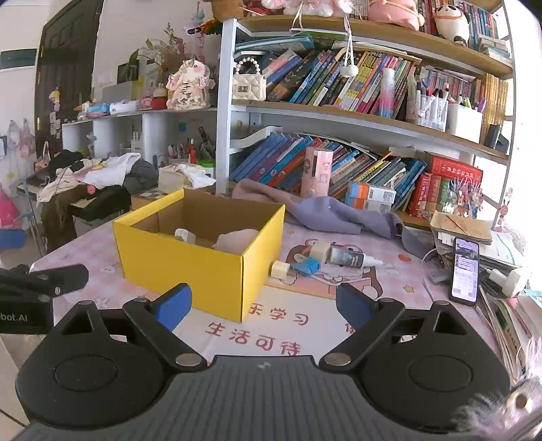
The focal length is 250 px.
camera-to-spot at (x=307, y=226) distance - 67.1 cm
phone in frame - Y
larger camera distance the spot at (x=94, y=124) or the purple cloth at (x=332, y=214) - The spot at (x=94, y=124)
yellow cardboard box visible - Y
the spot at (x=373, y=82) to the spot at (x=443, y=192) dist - 44.4 cm
